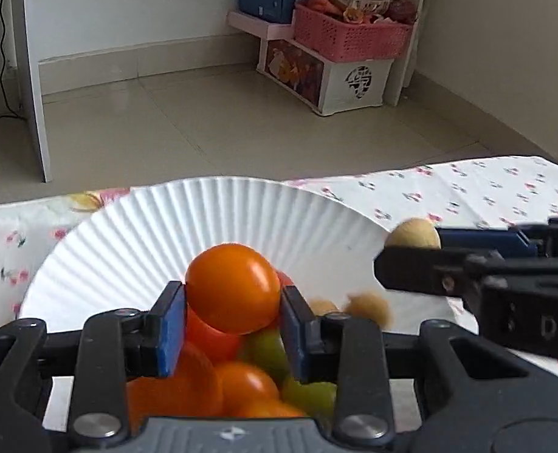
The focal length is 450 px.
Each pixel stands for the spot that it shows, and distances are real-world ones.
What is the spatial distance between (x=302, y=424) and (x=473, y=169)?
410 millimetres

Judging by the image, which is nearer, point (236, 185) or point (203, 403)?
point (203, 403)

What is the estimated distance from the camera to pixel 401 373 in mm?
99

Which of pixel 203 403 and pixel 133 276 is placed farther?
pixel 133 276

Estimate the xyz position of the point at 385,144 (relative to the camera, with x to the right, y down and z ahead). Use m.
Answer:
(0.271, -0.203, 1.107)

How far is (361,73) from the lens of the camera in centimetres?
114.9

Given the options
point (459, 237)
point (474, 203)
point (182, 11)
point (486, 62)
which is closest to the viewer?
point (459, 237)

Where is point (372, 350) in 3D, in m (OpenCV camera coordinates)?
(0.019, 0.025, 0.089)

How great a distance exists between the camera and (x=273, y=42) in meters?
1.23

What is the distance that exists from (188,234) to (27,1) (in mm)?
578

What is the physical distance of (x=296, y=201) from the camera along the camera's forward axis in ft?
0.90

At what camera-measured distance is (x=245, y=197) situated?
0.27m

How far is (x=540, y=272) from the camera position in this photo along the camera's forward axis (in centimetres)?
11.8

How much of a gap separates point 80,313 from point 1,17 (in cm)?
94.3

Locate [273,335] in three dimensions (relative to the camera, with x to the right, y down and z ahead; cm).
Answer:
(-0.2, 5.2, 21.1)

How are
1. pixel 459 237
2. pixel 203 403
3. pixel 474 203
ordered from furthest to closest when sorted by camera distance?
1. pixel 474 203
2. pixel 459 237
3. pixel 203 403

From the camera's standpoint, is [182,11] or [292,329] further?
[182,11]

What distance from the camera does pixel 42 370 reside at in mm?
84

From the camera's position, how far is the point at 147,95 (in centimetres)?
111.9

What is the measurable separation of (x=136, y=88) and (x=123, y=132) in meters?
0.23

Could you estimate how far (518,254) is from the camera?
0.556 ft

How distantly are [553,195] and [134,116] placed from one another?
922mm

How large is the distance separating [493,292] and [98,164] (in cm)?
88.4
